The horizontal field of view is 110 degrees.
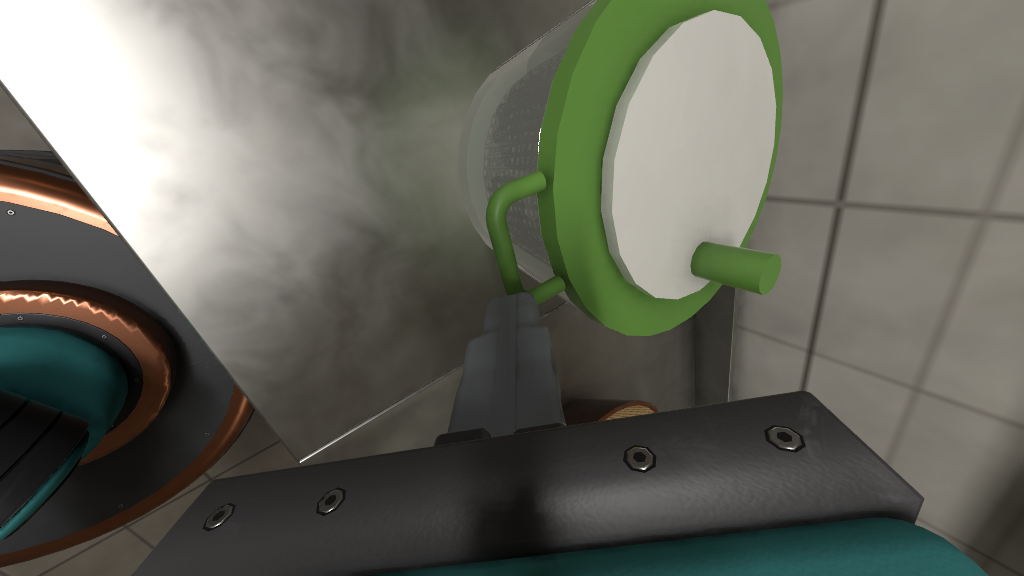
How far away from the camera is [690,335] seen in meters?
0.60

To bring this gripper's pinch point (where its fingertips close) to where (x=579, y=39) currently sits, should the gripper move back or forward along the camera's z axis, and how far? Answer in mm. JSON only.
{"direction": "forward", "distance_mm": 20}

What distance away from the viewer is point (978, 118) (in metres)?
0.29

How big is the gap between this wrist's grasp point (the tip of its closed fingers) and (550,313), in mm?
260

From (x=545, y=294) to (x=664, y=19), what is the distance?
15.7 centimetres

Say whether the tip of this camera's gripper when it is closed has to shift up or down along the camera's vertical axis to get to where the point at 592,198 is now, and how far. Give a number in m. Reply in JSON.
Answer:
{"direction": "up", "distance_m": 0.060}

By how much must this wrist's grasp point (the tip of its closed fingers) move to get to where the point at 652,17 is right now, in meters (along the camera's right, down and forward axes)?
(0.070, -0.149, 0.031)

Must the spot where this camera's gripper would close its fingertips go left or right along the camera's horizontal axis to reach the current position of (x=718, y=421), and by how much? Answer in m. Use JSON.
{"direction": "right", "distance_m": 0.032}

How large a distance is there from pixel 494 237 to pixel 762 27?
23.3 cm

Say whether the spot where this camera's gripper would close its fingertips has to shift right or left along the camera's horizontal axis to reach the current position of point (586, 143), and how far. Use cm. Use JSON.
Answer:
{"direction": "right", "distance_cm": 3.7}

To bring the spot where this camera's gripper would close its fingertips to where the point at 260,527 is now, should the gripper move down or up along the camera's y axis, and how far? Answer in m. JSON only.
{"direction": "down", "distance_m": 0.027}

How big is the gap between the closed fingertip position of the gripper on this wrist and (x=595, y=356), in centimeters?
34.9

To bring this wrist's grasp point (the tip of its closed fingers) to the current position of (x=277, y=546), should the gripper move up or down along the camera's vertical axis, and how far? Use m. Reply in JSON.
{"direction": "down", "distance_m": 0.028}

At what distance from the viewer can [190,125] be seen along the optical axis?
0.681 feet

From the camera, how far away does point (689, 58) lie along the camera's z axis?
0.19m

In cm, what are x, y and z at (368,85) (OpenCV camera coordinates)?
(-9.9, -14.0, 25.0)

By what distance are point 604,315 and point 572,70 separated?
0.14 m

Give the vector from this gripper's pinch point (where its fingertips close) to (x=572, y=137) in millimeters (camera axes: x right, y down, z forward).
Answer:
(29, -86, 25)

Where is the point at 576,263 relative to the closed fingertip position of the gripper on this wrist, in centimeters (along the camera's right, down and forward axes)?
(3.5, -2.5, 5.1)

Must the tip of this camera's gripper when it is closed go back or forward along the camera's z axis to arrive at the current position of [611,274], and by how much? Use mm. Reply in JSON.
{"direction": "forward", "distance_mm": 70}
